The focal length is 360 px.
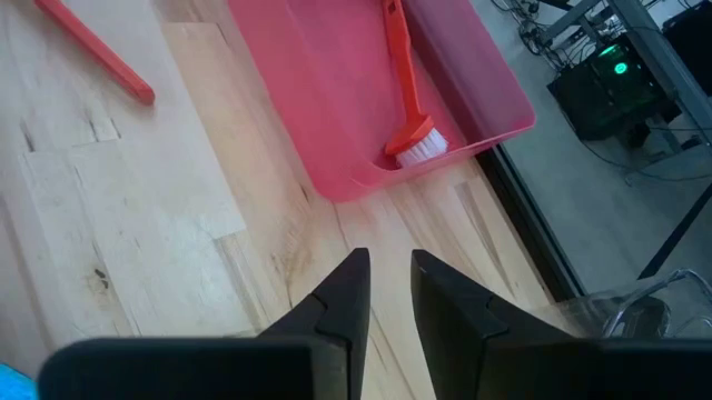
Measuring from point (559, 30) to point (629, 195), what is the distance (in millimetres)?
1240

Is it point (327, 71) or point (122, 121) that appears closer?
point (122, 121)

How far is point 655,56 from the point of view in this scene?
2.032 m

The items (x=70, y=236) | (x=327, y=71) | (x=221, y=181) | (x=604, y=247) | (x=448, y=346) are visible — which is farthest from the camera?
(x=604, y=247)

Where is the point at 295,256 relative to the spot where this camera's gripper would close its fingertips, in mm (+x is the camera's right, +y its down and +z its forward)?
(-48, 15, 113)

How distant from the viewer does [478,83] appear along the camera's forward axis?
1.079 ft

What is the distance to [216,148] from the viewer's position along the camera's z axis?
0.222 meters

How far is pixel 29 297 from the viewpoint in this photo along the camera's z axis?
15.5cm

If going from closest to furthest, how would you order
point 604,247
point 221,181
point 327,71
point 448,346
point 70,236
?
point 448,346 → point 70,236 → point 221,181 → point 327,71 → point 604,247

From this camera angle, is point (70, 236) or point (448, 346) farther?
point (70, 236)

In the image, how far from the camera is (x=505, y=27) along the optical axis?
248.3 cm

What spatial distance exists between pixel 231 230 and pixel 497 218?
9.32 inches

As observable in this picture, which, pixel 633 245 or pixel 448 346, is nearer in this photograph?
pixel 448 346

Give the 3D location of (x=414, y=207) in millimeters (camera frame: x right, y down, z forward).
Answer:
(46, 5, 287)

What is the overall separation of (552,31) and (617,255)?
1.630 metres

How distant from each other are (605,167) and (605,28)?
3.042 feet

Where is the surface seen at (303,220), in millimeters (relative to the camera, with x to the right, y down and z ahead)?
(-34, 13, 234)

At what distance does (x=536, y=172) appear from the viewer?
77.09 inches

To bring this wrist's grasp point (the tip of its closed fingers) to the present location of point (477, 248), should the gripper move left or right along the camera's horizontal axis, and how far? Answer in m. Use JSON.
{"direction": "right", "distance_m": 0.092}

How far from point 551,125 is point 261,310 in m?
2.453

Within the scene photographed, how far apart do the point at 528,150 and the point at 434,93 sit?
74.42 inches

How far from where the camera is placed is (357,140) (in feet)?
0.957

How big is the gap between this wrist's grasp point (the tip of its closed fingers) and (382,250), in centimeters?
14.9

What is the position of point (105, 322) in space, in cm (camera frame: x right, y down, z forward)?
(-11.5, 5.6, 16.4)

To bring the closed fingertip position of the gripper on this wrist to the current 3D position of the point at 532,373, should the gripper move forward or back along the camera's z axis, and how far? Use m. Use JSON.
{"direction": "back", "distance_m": 0.063}

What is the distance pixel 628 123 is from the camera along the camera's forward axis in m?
2.246

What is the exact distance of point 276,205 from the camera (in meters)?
0.228
